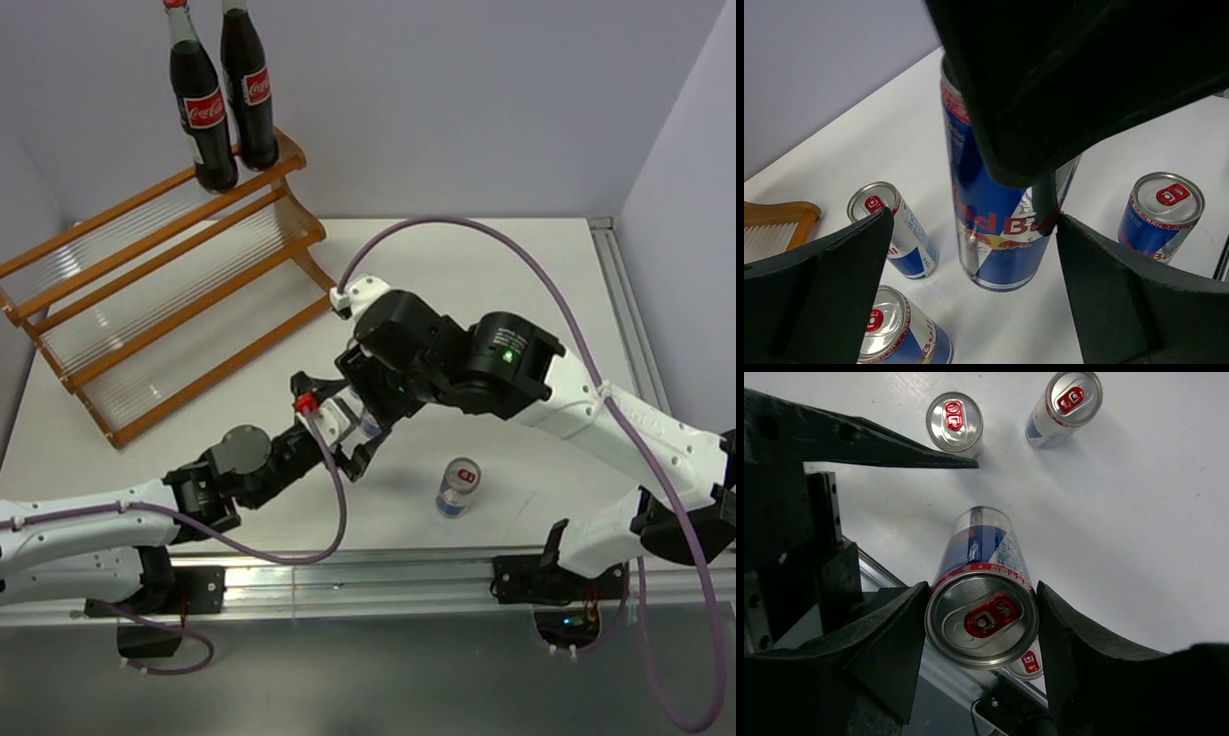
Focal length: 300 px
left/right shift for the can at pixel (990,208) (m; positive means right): 0.008
